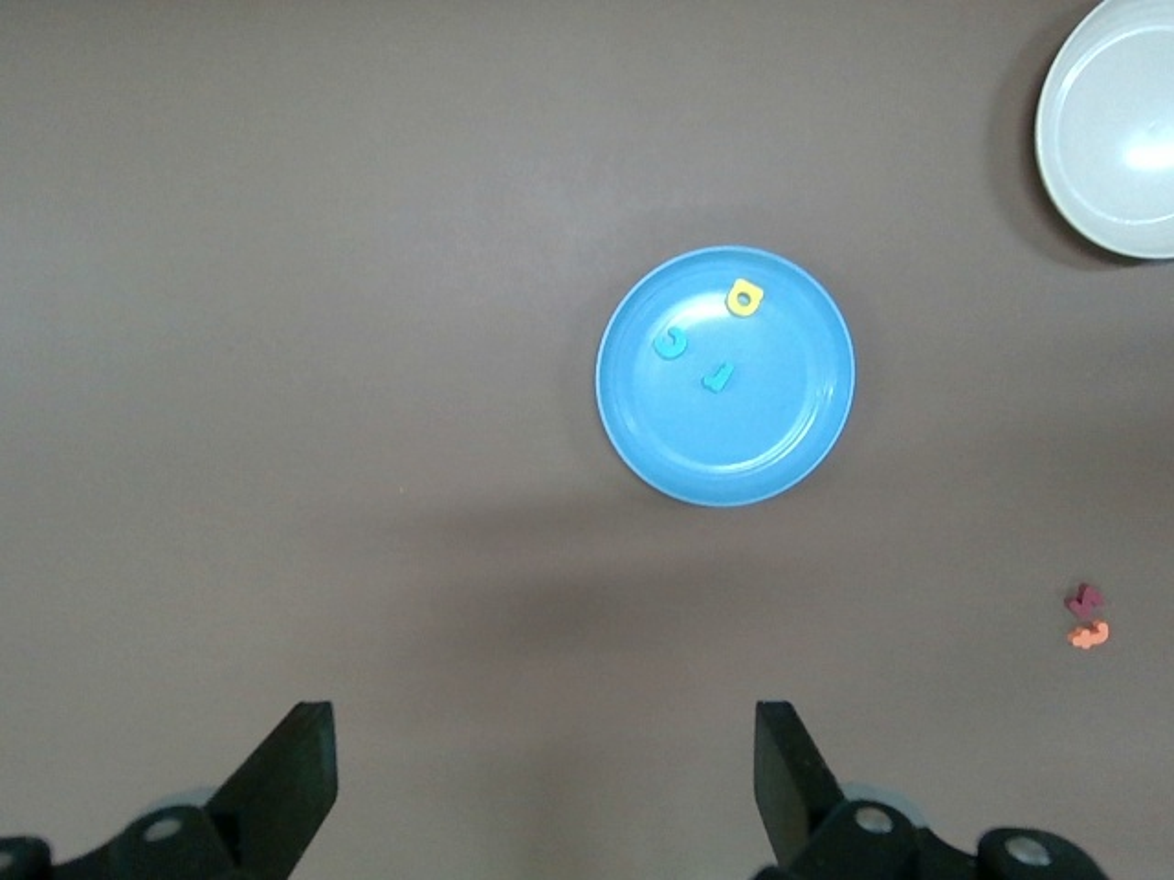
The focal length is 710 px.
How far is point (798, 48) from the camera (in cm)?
52.6
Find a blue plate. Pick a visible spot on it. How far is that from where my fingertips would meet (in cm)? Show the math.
Where the fingertips would meet: pixel (548, 716), depth ≈ 16.4 cm
Blue plate: pixel (727, 367), depth ≈ 55.4 cm
Ahead = object depth − fingertip depth = 55.4 − 16.4 = 39.0 cm
Right of the fingertips ≈ 11.5 cm
Down from the fingertips ≈ -12.5 cm
Distance = √(ahead² + right² + down²) = √(39.0² + 11.5² + (-12.5)²) = 42.5 cm
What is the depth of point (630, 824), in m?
0.62
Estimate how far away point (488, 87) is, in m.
0.53
